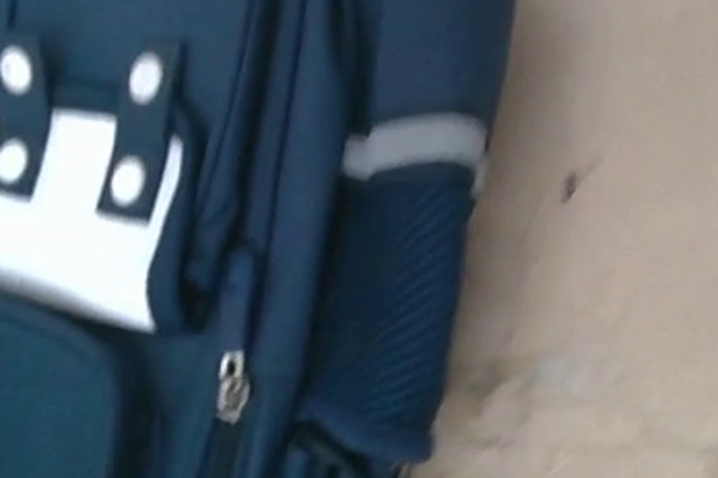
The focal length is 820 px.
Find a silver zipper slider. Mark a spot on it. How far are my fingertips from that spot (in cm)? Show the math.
Where the fingertips would meet: pixel (378, 475), depth: about 9.4 cm
Silver zipper slider: pixel (234, 382), depth: about 22.3 cm
Forward = object depth - fingertip depth = 22.3 - 9.4 = 12.9 cm
Right of the fingertips: about -3.9 cm
Down from the fingertips: about 2.1 cm
Total distance = sqrt(forward^2 + right^2 + down^2) = sqrt(12.9^2 + (-3.9)^2 + 2.1^2) = 13.6 cm
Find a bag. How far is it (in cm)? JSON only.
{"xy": [100, 186], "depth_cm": 26.4}
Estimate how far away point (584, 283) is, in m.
0.23
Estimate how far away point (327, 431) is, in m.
0.21
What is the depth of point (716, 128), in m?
0.23
